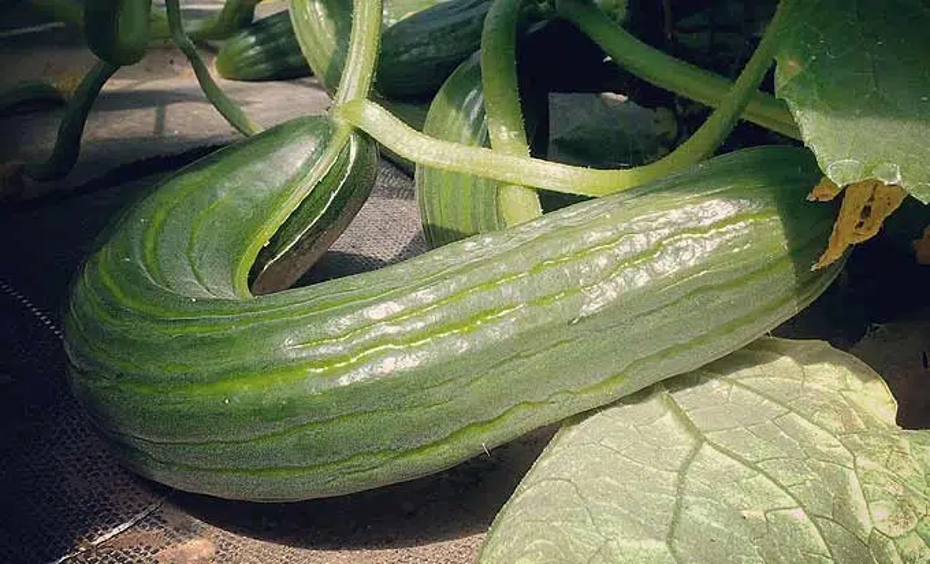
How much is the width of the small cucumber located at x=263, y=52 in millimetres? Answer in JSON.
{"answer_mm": 33}
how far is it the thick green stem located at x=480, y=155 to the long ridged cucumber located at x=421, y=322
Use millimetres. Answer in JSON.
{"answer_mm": 86}
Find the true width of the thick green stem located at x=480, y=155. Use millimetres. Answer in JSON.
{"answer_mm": 8}
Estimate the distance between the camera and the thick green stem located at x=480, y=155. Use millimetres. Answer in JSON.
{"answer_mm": 485}
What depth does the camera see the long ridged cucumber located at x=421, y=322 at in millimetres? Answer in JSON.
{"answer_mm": 416}
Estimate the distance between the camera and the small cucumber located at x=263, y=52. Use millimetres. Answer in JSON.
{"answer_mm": 876}
